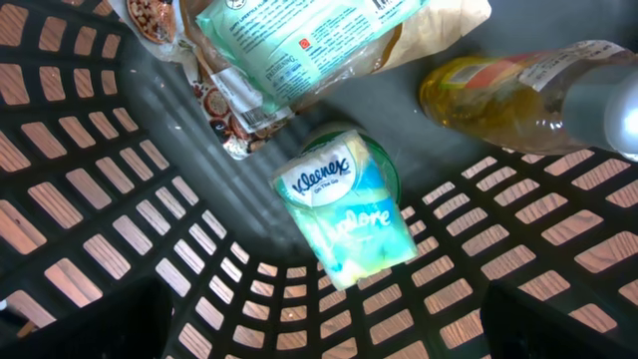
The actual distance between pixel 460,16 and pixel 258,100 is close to 15.9 centimetres.
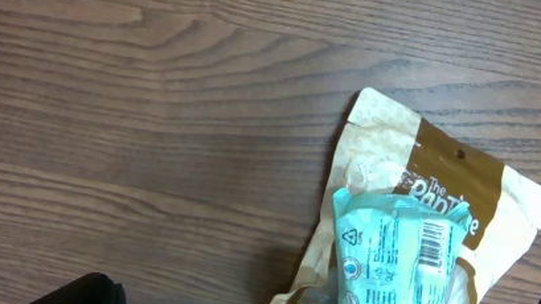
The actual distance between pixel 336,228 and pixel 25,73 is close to 24.1 centimetres.
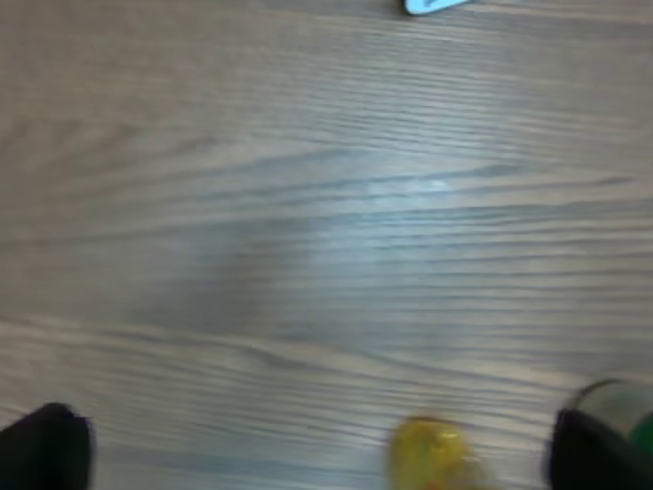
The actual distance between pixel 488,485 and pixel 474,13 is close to 26.9 centimetres.
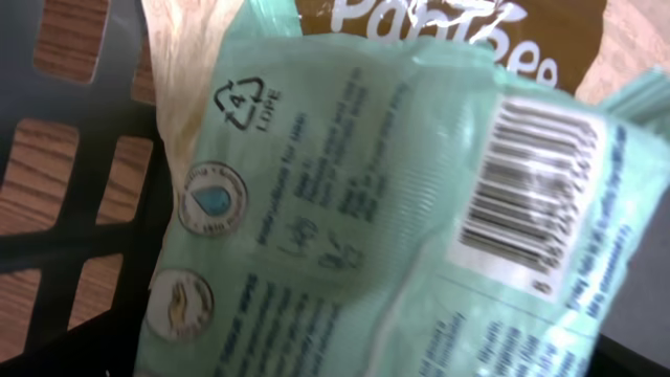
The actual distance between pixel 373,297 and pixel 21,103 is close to 8.0 centimetres.
